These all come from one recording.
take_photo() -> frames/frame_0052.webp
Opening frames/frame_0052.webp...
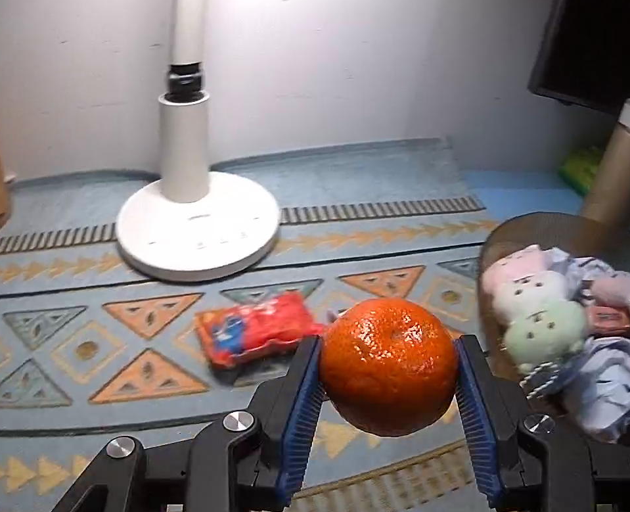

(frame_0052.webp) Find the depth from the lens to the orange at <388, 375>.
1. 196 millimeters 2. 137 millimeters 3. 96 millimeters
3
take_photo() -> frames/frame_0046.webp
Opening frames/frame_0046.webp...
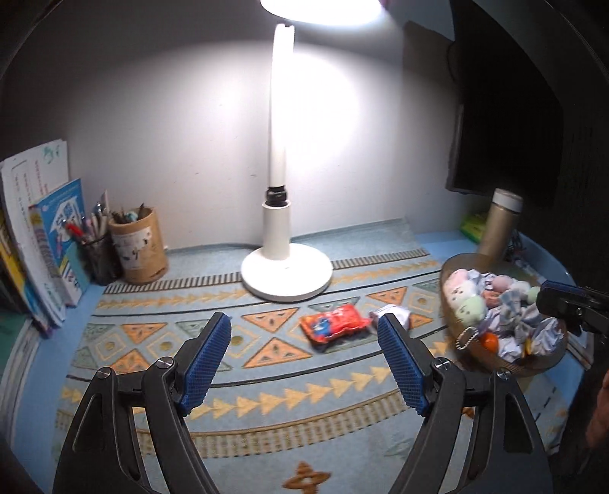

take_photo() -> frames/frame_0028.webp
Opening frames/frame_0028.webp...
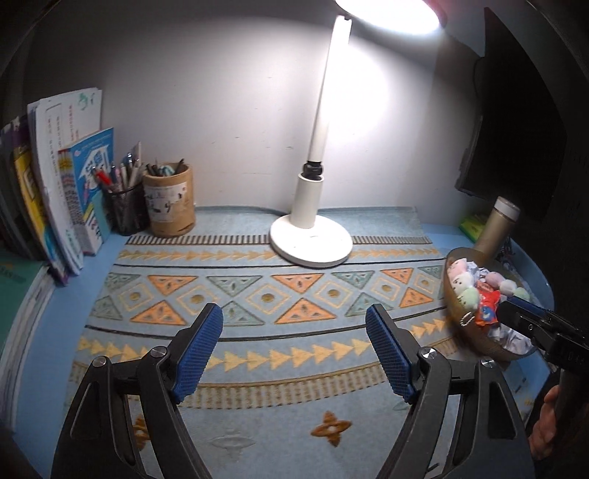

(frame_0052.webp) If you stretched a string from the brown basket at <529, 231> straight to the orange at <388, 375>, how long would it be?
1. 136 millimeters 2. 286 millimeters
2
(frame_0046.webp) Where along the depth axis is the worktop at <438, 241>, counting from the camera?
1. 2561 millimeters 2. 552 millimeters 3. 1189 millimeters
2
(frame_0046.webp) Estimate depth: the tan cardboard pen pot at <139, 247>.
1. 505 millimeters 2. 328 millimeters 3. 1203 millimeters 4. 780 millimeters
2
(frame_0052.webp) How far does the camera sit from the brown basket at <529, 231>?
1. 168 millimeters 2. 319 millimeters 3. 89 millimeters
2
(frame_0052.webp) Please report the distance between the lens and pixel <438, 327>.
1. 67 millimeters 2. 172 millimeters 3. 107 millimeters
3
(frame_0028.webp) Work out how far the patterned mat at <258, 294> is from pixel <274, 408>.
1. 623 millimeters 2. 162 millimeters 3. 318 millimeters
2
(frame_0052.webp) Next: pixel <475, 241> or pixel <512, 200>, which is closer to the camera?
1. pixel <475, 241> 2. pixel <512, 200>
1
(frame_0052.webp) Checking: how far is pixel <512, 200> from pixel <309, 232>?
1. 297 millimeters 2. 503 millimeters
1
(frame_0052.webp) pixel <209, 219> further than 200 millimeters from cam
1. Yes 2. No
1
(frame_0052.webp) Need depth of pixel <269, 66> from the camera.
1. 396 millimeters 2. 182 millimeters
1
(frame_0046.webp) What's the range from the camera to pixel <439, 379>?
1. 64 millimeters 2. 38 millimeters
1
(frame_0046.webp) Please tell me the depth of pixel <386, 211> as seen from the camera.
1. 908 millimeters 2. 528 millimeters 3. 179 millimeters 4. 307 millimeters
2
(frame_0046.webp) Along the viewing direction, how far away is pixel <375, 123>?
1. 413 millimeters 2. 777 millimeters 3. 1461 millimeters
1
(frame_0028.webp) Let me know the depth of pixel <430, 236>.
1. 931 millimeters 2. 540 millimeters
2
